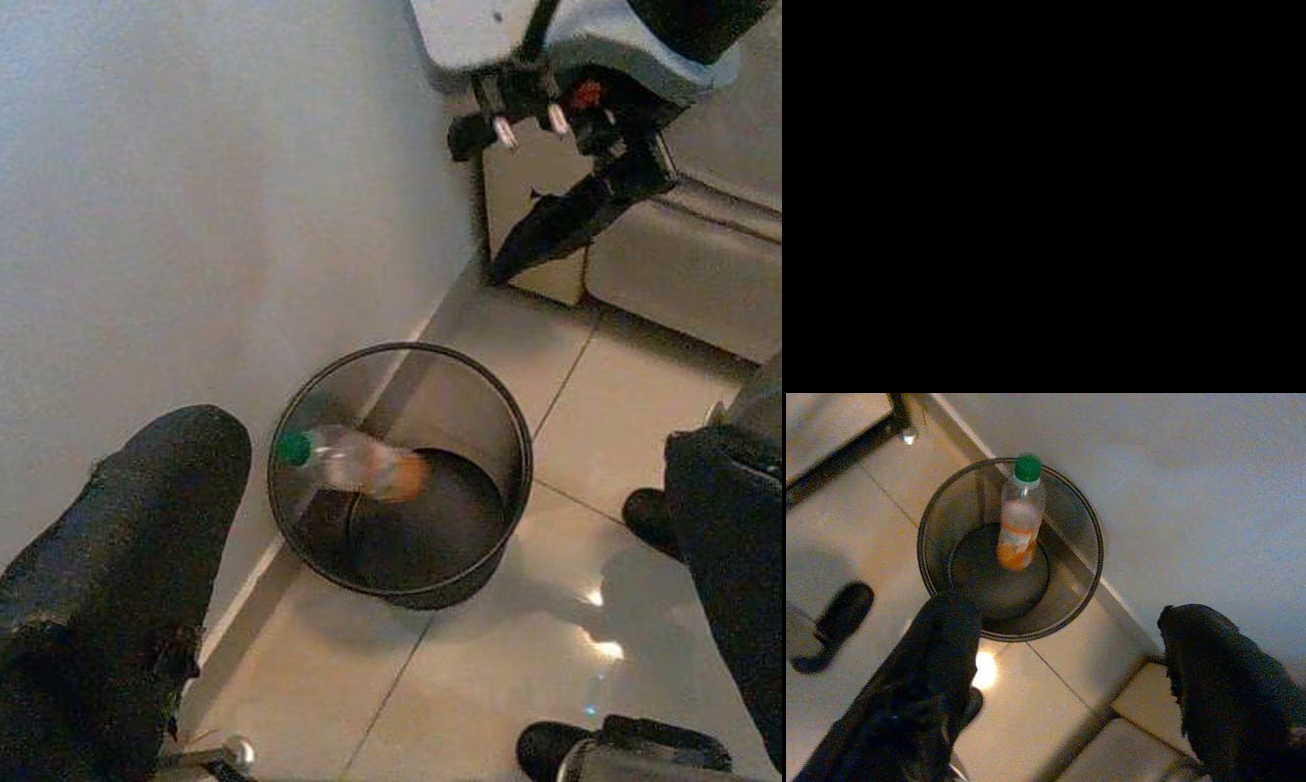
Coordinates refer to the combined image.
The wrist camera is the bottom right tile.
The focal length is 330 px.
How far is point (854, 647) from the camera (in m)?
0.606
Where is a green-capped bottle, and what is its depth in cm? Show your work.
Location: (1018, 516)
Opposite edges: (1001, 510), (1042, 514)
Apparent size = sqrt((1042 - 1001)^2 + (514 - 510)^2) = 41 px
True size: about 5.8 cm
Depth = focal length * true size / apparent size = 330 * 5.8 / 41 = 46.7 cm
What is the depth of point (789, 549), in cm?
59.7
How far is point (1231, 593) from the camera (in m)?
0.380
